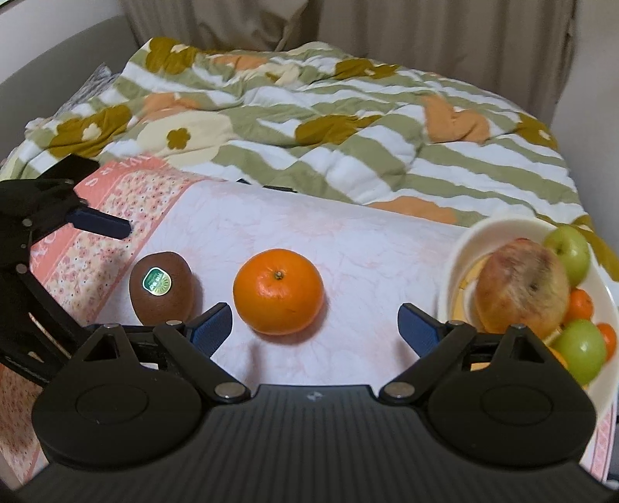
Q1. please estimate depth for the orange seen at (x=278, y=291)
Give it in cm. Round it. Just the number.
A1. 17

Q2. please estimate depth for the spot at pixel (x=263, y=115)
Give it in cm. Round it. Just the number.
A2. 70

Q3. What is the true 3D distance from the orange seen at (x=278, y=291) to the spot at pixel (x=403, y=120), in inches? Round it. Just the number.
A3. 23

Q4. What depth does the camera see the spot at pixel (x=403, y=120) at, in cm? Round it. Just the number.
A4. 62

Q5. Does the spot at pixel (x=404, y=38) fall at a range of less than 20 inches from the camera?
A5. No.

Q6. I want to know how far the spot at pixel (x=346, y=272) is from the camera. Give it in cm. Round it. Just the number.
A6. 22

